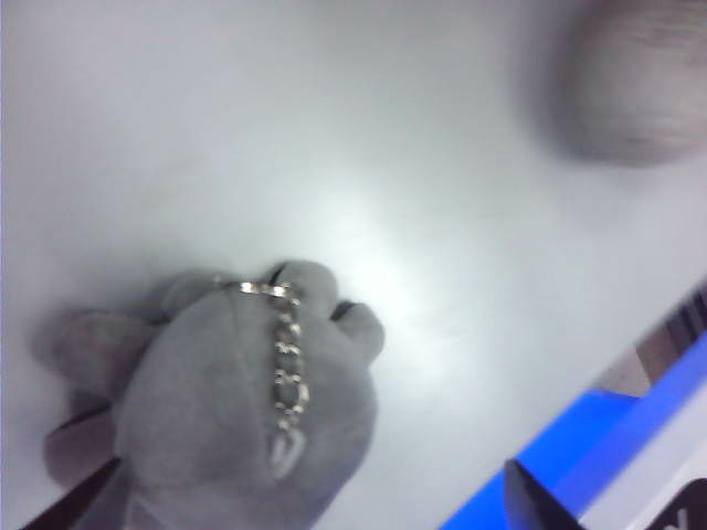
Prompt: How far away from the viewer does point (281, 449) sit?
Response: About 9.7 centimeters.

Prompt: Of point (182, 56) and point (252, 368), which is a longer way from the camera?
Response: Point (182, 56).

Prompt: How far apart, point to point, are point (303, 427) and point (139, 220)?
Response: About 7.8 centimeters.

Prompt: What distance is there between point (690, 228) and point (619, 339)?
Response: About 6.2 centimeters.

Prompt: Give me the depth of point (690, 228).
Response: About 22.2 centimeters.

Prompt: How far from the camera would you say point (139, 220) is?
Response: About 14.0 centimeters.

